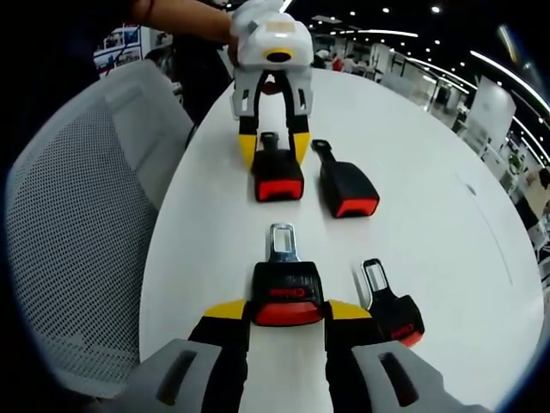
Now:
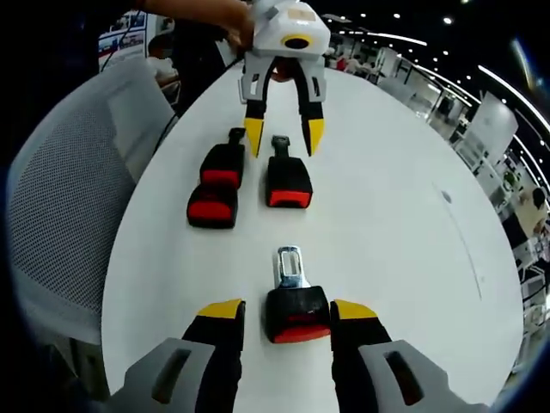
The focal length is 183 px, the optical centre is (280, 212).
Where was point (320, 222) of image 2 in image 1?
[381, 226]
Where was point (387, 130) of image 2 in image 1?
[404, 127]
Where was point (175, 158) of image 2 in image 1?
[203, 167]
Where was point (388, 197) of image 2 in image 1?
[427, 194]
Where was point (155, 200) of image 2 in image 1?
[189, 216]
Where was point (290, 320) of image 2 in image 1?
[391, 333]
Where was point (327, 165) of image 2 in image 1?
[369, 166]
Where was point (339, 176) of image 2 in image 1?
[383, 177]
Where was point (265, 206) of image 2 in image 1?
[325, 215]
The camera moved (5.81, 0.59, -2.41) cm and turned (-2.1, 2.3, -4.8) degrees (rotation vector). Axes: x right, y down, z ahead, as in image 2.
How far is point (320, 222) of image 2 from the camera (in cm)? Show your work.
Same point in image 1: (381, 226)
Lens distortion: too large to triangulate
Depth by eye ~ 21.3 cm
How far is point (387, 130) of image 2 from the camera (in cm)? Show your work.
Same point in image 1: (404, 127)
Lens distortion: too large to triangulate
Depth by eye ~ 44.1 cm
